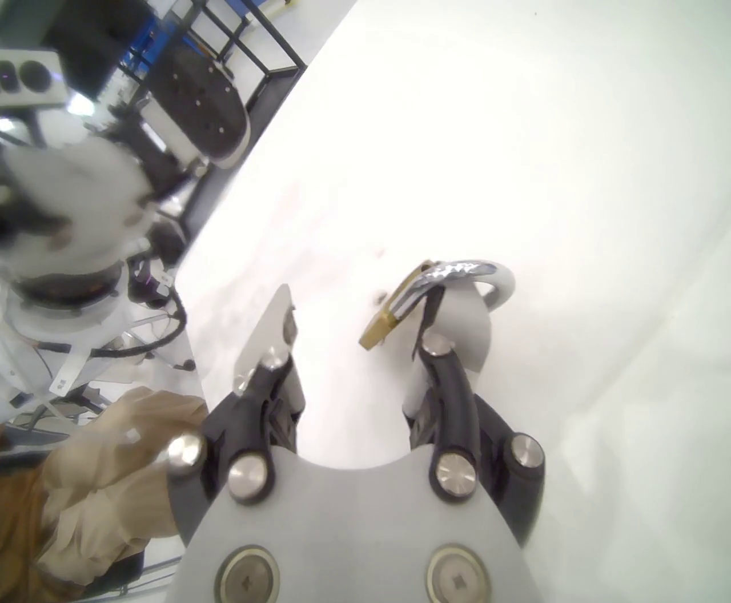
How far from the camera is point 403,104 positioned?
0.725 ft

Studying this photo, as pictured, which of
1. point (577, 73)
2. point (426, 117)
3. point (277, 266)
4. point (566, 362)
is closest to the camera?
point (566, 362)

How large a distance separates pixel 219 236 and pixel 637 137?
1.304 ft

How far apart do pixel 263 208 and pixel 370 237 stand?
0.559ft

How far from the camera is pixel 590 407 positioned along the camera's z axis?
102mm

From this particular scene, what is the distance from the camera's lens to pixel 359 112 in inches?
9.95

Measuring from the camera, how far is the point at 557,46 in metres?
0.16

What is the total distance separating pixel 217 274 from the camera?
32.1cm

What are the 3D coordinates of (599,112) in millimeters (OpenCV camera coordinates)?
(121, -93, 133)

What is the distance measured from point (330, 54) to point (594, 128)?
13.19 inches

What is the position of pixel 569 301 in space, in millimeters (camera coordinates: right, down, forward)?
(88, 4, 117)

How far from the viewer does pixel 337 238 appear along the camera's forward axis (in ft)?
0.70

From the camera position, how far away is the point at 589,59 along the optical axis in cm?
14.4

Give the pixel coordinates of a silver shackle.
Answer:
(478, 272)

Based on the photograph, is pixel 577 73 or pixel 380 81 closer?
pixel 577 73

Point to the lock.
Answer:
(394, 312)

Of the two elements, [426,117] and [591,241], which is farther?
[426,117]

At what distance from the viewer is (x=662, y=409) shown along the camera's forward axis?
0.09 m

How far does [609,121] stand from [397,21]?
25.7 centimetres
